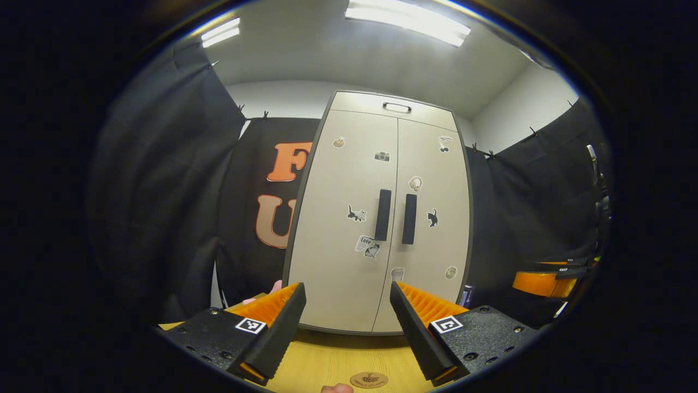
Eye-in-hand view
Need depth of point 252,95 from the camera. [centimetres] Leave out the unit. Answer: 157.3
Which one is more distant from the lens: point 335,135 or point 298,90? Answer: point 298,90
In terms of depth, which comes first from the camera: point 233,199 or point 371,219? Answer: point 371,219
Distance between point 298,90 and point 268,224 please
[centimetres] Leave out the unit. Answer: 175.0
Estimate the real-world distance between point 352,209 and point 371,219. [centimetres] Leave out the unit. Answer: 5.5
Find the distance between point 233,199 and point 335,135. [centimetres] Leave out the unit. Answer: 77.5
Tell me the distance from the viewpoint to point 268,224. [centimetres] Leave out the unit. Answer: 90.9
